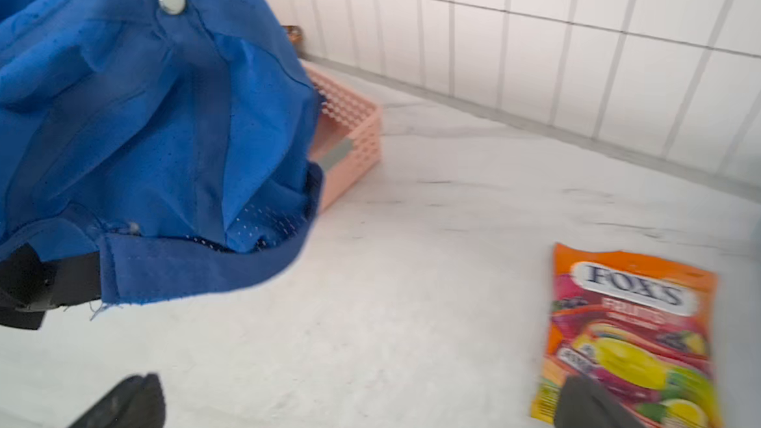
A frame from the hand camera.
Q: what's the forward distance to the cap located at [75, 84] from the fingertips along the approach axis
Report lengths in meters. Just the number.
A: 0.093
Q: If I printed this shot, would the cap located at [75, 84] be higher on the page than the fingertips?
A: yes
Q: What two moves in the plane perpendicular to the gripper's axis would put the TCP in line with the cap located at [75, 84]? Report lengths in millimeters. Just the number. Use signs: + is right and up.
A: [-107, 35]
